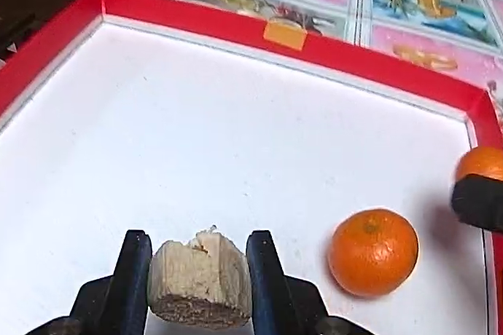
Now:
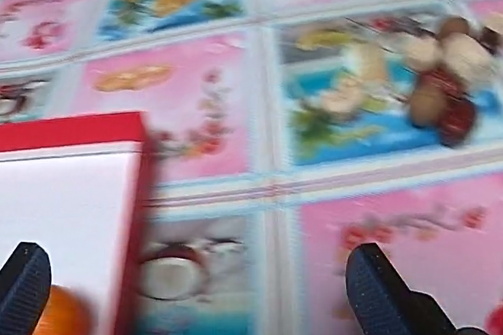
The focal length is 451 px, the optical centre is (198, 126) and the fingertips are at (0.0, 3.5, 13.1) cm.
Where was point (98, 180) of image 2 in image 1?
[434, 133]
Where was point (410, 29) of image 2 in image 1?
out of view
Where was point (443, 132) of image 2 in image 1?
out of view
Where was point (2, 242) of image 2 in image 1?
[352, 156]
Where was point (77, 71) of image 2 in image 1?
[367, 29]
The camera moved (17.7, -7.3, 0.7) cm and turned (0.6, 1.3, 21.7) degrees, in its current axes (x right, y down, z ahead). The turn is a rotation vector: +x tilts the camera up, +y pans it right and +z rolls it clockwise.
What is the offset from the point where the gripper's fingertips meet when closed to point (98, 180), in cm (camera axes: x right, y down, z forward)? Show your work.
In image 1: (434, 133)
Lens distortion: too large to triangulate
Depth by eye ≈ 23.5 cm
Right of the camera = (x − centre x) × depth / focal length = (98 − 198) × 23.5 / 451 = -5.2 cm
Down from the camera = (y − centre y) × depth / focal length = (180 − 126) × 23.5 / 451 = 2.8 cm
From the fingertips = (right, down, depth) − fingertips = (-5.2, 2.8, 23.5) − (0.0, 3.5, 13.1) = (-5.2, -0.7, 10.4) cm
Between the fingers? no
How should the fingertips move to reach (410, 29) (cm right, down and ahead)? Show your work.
In image 1: out of view, so can't triangulate
Depth by eye ≈ 26.6 cm
Right of the camera ≈ 13.8 cm
Down from the camera ≈ -6.4 cm
From the fingertips = (right, down, depth) − fingertips = (13.8, -6.4, 26.6) − (0.0, 3.5, 13.1) = (13.8, -9.9, 13.5) cm
Between the fingers? no
